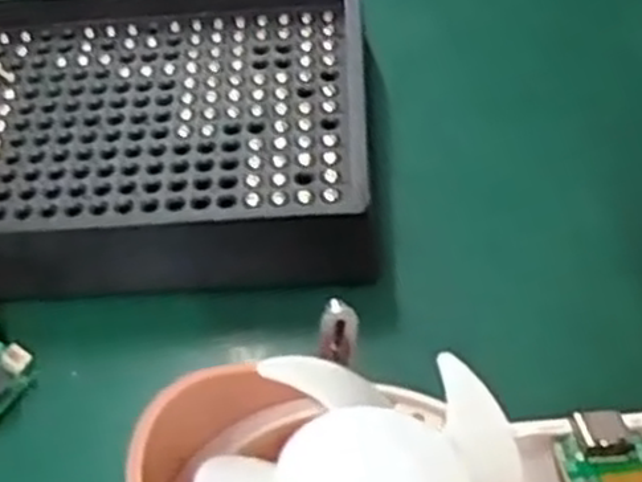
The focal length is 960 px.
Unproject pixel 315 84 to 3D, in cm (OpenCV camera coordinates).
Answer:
(-0.1, -3.9, 24.3)

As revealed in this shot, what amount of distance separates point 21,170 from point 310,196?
71mm

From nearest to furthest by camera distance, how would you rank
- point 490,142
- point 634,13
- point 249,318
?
point 249,318 < point 490,142 < point 634,13

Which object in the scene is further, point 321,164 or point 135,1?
point 135,1

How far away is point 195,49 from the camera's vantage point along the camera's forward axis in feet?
0.83

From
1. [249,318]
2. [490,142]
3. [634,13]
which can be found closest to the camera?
[249,318]

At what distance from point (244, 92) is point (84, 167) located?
0.04m

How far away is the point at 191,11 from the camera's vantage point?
262 mm

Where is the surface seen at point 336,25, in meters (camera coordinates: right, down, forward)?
(0.004, -0.057, 0.256)

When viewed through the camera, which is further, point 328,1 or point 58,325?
point 328,1

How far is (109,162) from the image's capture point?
229 millimetres

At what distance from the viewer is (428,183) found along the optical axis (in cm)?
23.4

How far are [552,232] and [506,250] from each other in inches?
0.47

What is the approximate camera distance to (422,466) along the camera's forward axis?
0.13 meters

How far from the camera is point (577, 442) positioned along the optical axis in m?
0.16

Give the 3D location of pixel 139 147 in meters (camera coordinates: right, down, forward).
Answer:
(-0.044, -0.022, 0.232)

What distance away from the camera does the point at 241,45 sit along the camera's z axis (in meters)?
0.25

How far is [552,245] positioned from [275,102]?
75mm

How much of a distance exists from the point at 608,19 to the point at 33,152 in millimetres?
160

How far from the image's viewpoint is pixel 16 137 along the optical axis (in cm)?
23.7

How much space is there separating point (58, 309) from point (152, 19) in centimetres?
8.8

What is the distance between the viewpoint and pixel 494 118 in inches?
9.87

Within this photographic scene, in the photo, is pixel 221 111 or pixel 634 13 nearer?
pixel 221 111
